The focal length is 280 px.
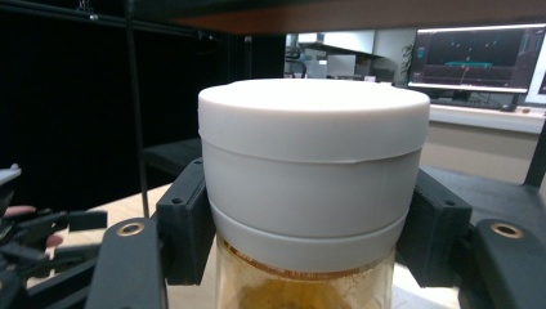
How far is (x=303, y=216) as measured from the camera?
0.061 meters

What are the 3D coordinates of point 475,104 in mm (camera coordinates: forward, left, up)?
(1365, -996, 244)

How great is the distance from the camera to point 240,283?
0.242 feet

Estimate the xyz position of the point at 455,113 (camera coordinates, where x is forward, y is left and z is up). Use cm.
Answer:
(126.5, -82.8, 18.5)

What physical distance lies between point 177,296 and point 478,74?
5.732ft

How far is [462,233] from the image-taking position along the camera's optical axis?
7.3cm

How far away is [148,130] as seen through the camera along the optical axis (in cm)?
137.1

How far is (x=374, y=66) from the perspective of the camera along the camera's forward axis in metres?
5.123

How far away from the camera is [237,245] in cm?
7.1

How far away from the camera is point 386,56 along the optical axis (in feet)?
16.497

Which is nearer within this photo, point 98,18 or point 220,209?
point 220,209

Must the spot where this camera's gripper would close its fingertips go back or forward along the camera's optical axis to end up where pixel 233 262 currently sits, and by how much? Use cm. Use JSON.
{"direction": "back", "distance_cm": 3.8}

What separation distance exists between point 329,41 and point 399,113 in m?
5.114

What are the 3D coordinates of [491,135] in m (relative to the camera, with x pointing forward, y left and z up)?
(1.232, -0.967, 0.083)

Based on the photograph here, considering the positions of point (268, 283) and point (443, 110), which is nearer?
point (268, 283)

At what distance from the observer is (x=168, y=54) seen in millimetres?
1355

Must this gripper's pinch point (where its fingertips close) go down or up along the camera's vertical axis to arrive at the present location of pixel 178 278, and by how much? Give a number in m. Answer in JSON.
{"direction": "down", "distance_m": 0.028}

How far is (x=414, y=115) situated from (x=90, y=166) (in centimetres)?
141.0

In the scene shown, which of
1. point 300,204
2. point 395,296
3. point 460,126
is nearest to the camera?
point 300,204

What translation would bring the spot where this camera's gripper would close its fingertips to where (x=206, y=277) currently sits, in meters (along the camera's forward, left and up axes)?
(0.237, 0.092, -0.147)

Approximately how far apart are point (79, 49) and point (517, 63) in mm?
1994

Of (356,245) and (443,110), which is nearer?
(356,245)

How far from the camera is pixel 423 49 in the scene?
5.224 ft

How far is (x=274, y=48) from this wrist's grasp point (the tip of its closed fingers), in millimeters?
1547

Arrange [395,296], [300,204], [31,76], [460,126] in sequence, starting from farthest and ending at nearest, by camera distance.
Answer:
[460,126], [31,76], [395,296], [300,204]

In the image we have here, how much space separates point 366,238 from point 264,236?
2.4 centimetres
